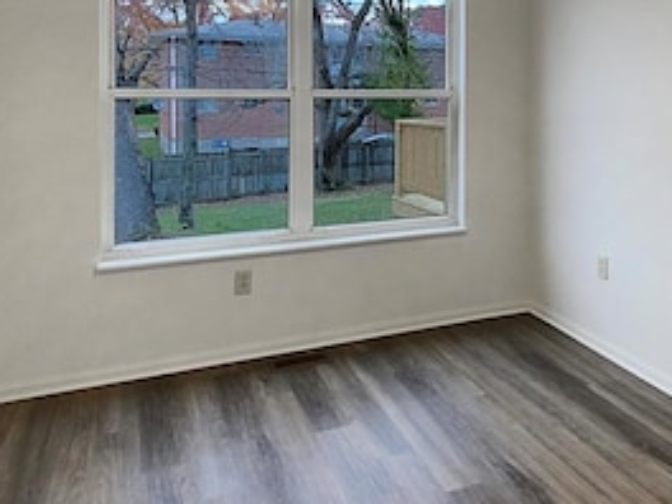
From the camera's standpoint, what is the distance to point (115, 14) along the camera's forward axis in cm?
333

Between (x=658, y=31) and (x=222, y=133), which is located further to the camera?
(x=222, y=133)

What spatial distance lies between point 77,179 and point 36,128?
10.9 inches

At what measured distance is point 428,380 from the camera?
10.7 feet

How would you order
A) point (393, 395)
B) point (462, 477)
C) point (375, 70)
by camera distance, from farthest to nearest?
point (375, 70) > point (393, 395) > point (462, 477)

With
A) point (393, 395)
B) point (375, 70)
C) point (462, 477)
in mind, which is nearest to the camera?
point (462, 477)

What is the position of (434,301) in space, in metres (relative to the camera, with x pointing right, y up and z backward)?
(0.58, -0.26, -3.94)

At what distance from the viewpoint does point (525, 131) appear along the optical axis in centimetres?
393

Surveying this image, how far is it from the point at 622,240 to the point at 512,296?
0.97 meters

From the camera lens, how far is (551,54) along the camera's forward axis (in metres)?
3.63

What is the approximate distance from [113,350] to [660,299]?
2532mm

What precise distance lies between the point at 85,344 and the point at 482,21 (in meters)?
2.59

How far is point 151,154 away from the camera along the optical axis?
352cm

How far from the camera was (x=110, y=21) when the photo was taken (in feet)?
10.9

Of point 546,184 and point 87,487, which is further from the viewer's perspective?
point 546,184

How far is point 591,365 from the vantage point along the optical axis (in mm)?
3340

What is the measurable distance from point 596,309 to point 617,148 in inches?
33.9

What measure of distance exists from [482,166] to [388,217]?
0.62 m

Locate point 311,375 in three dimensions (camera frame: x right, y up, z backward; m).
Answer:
(-0.08, -0.55, -3.43)

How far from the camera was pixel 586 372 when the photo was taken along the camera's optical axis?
3.26m

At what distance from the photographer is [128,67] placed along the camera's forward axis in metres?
3.40

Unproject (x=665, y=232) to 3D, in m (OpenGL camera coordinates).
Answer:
(1.51, 0.08, -2.94)

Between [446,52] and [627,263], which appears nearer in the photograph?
[627,263]
